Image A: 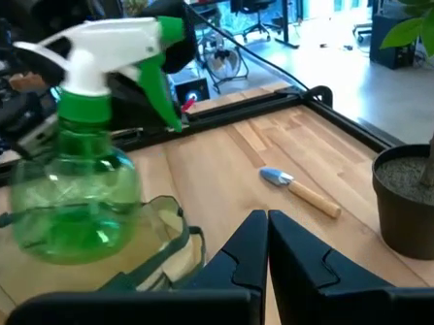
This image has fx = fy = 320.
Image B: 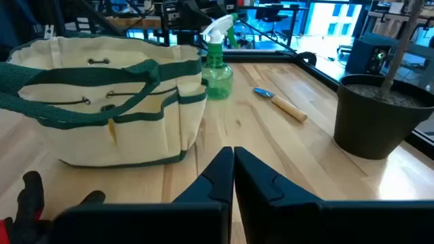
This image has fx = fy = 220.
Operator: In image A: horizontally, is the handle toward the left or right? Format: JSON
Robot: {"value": "right"}
